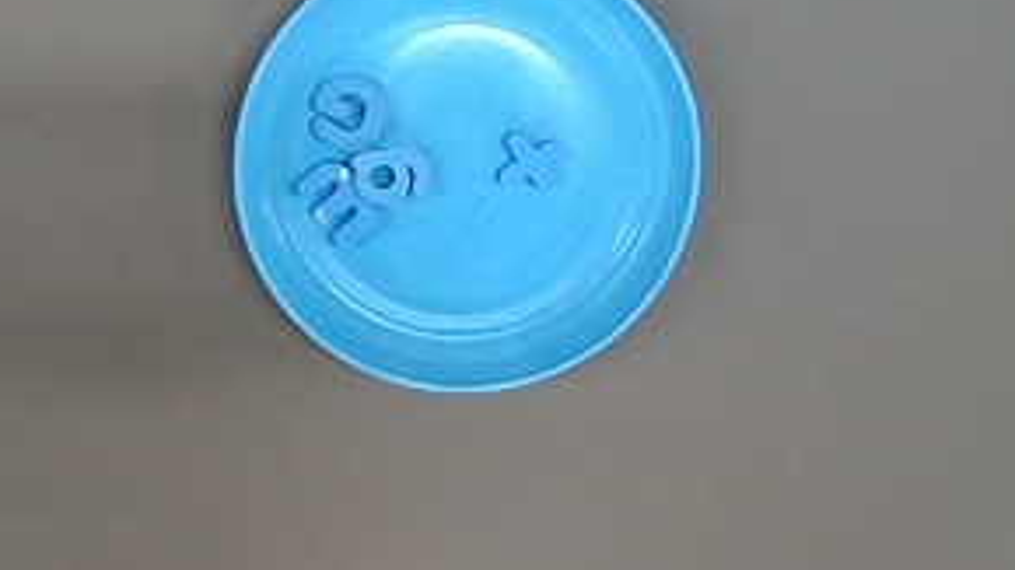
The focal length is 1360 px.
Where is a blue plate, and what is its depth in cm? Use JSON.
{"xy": [467, 155], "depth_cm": 59.2}
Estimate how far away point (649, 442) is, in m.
0.629
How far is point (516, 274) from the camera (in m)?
0.604
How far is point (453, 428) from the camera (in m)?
0.629
